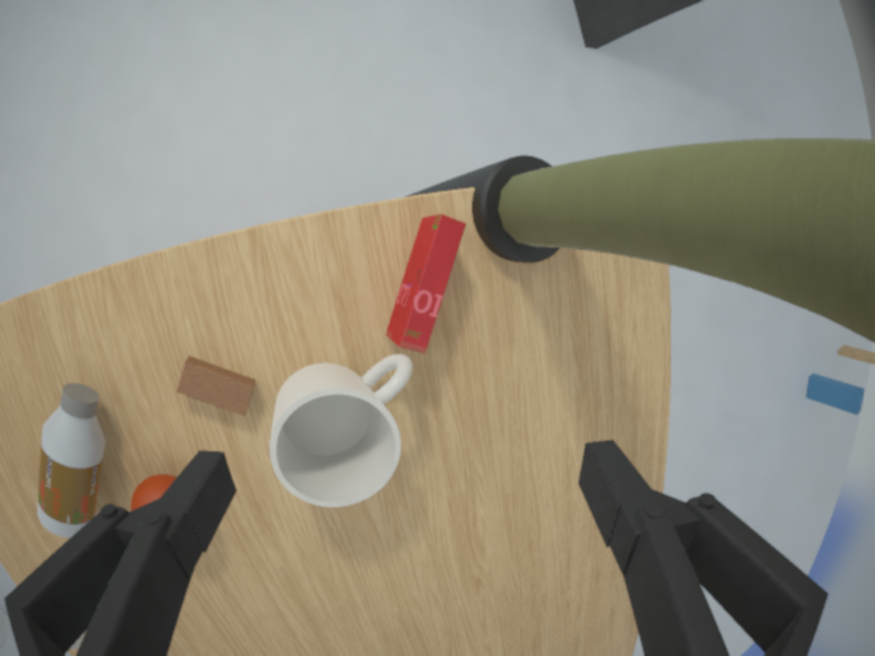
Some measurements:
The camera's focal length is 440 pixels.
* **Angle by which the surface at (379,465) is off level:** 88°
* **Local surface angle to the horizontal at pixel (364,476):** 88°
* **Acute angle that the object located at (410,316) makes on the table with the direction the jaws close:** 69°
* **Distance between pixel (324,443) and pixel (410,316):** 5.0 inches
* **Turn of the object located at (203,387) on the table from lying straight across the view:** 24°
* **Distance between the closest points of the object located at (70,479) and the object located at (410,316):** 8.9 inches
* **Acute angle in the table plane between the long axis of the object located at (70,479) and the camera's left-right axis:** 65°
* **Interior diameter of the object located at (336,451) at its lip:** 3.1 inches
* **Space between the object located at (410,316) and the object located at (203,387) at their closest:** 4.2 inches
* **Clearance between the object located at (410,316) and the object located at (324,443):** 0.2 inches
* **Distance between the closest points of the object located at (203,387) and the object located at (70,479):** 2.5 inches
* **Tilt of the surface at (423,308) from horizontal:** 0°
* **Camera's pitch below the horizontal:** 67°
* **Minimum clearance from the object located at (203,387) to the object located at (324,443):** 0.8 inches
